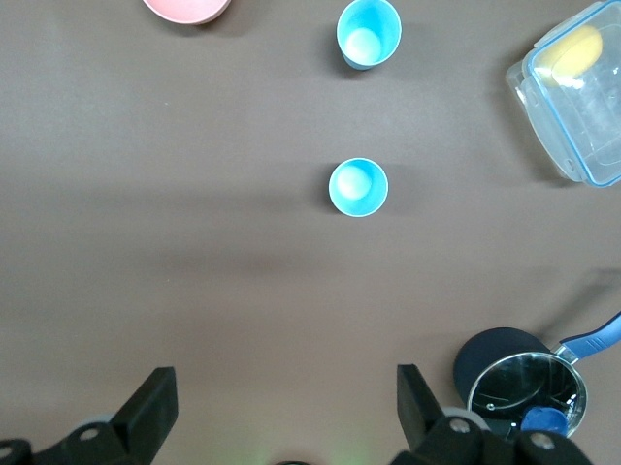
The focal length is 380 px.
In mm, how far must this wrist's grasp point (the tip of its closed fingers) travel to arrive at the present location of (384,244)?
441

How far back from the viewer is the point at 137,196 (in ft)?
1.91

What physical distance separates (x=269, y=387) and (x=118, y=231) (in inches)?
14.29

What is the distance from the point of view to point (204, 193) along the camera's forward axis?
0.58 metres

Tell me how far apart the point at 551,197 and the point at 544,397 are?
1.028 ft

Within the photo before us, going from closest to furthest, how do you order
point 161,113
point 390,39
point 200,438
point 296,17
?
point 390,39
point 296,17
point 161,113
point 200,438

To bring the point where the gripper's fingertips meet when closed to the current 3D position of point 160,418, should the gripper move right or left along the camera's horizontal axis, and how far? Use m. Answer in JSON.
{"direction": "left", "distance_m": 0.044}

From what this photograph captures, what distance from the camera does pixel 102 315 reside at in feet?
2.07

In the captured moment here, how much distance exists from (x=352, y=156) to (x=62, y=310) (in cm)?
54.7

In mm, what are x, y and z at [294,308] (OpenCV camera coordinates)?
(-30, 122, 614)

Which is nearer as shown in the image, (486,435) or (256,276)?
(486,435)

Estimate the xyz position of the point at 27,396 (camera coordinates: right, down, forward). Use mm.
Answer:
(-514, 294, 671)

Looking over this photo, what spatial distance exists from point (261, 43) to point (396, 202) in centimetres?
30.2

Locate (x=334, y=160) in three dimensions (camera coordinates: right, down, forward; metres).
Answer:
(0.032, -0.110, 0.560)

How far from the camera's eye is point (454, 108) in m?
0.54

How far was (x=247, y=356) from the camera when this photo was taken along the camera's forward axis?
63.7 centimetres

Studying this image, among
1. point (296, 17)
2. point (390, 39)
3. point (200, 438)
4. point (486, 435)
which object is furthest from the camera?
point (200, 438)

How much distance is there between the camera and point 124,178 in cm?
57.7

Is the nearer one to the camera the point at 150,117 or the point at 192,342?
the point at 150,117

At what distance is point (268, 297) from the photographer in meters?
0.61

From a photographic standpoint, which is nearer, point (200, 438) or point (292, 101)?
point (292, 101)

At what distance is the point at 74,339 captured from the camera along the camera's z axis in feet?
2.11

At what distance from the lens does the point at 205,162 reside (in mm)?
567

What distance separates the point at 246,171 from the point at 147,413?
0.47m

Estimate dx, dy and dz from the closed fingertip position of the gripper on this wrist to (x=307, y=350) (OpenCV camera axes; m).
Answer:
(0.001, 0.136, 0.466)

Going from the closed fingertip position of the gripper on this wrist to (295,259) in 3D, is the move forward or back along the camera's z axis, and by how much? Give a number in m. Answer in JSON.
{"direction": "forward", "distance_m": 0.432}

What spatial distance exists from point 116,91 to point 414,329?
1.933 ft
